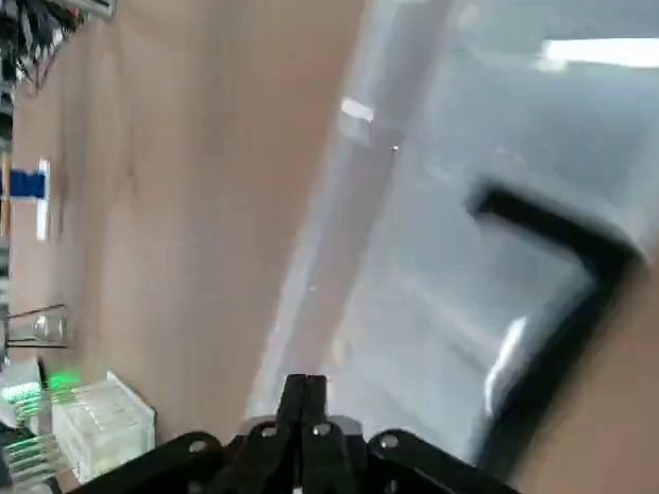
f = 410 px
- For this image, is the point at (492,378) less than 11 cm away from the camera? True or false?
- false
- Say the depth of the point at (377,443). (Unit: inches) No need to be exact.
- 4 in
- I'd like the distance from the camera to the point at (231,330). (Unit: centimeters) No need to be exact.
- 50 cm
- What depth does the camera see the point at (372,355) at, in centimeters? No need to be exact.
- 34 cm
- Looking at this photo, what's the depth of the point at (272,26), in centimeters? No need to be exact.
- 44 cm
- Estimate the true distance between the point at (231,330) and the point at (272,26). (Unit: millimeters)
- 350 mm
